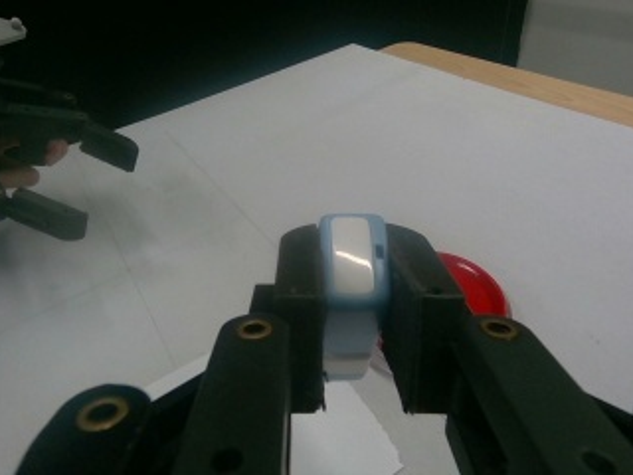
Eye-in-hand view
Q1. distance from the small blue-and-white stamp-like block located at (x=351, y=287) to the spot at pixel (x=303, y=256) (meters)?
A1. Just about 0.012 meters.

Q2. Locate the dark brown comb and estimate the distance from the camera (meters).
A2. I don't see any dark brown comb in this image.

